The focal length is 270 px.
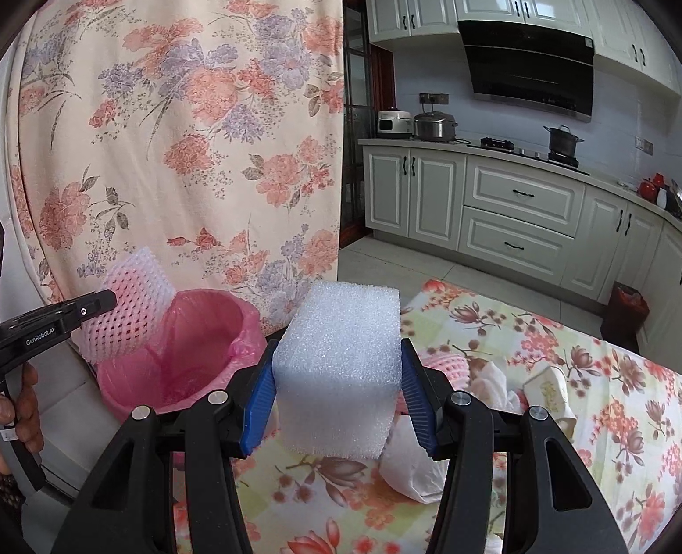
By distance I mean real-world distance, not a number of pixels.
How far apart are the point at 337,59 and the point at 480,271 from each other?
1558 mm

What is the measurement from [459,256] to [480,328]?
1.464 m

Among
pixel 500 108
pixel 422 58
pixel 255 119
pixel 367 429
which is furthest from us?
pixel 422 58

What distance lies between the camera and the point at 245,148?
1.459 feet

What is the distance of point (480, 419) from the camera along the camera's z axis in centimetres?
6.0

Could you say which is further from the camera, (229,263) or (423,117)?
(423,117)

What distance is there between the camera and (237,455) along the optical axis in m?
0.056

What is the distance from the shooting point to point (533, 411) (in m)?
0.058

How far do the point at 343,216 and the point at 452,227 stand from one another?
917 millimetres

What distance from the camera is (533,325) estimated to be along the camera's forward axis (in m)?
0.361

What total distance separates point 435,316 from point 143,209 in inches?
19.82

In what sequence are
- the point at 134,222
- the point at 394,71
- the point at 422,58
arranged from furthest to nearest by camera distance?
the point at 394,71 > the point at 422,58 > the point at 134,222

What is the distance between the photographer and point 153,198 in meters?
0.349

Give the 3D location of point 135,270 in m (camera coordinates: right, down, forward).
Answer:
(-0.184, -0.006, 0.190)

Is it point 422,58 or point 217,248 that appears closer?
point 217,248

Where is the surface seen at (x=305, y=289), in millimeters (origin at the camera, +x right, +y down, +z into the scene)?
(-90, 32, 681)

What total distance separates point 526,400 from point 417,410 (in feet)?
0.945

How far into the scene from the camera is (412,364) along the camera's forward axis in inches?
3.68

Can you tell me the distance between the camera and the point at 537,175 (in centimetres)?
111.1

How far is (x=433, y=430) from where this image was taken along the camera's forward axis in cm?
6.3

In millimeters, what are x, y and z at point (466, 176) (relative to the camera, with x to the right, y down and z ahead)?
(750, -600, 1411)

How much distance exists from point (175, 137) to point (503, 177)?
5.068 feet

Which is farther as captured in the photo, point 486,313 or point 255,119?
point 255,119
